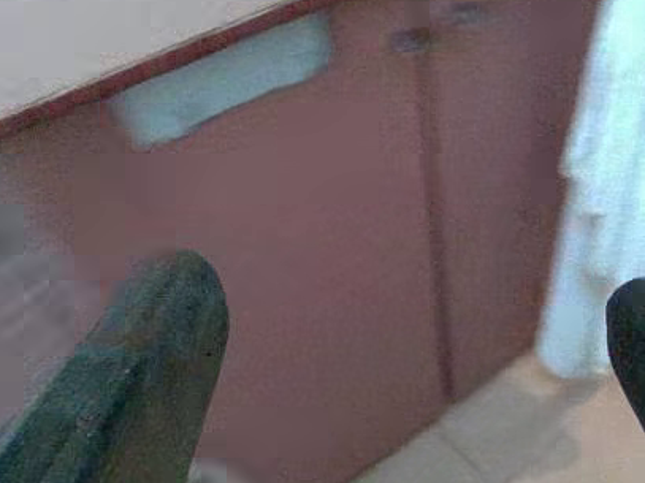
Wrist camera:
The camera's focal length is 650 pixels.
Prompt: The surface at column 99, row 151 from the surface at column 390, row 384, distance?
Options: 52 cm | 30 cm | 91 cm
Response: 52 cm

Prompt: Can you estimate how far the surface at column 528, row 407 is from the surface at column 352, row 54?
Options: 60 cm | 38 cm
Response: 60 cm

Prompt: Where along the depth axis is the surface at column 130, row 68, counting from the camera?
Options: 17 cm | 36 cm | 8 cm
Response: 36 cm

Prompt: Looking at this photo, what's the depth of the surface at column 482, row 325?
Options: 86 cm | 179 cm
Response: 86 cm

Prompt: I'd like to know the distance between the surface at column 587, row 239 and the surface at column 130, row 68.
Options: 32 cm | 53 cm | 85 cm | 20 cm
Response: 53 cm

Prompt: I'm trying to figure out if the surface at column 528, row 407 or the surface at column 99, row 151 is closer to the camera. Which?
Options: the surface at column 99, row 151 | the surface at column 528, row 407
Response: the surface at column 99, row 151

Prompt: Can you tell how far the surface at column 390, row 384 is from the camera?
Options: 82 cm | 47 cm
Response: 82 cm

